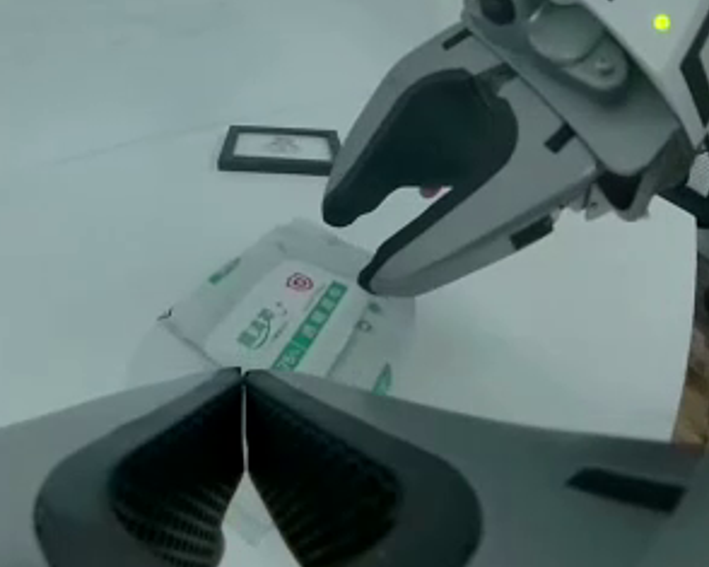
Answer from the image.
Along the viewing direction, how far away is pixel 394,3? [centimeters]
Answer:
about 58.5 centimeters
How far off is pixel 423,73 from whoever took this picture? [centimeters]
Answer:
about 15.9 centimeters
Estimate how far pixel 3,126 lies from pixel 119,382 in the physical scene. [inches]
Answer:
about 13.9 inches
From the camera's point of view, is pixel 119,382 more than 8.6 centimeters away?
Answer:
yes
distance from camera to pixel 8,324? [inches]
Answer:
about 7.7 inches
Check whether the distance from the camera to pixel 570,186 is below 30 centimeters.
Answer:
yes
